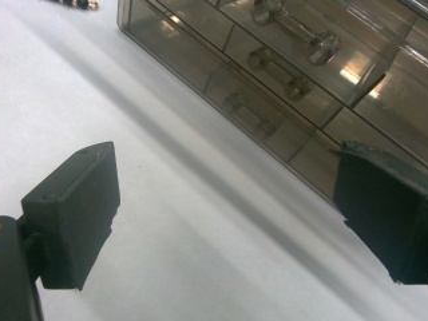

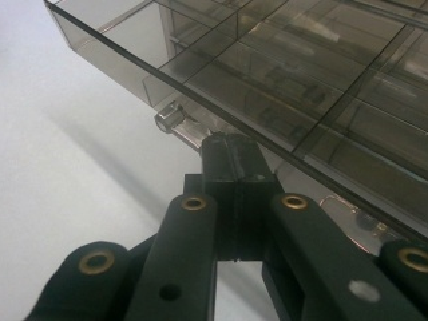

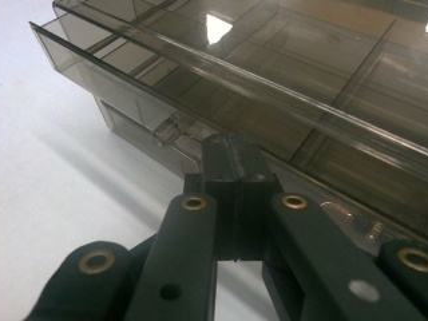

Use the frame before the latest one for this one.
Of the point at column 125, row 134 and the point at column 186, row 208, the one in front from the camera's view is the point at column 186, row 208.
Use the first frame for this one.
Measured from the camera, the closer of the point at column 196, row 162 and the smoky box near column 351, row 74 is the smoky box near column 351, row 74.
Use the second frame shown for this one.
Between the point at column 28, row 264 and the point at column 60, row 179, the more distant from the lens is the point at column 60, row 179.
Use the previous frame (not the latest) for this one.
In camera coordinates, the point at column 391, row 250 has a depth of 6.0 centimetres.
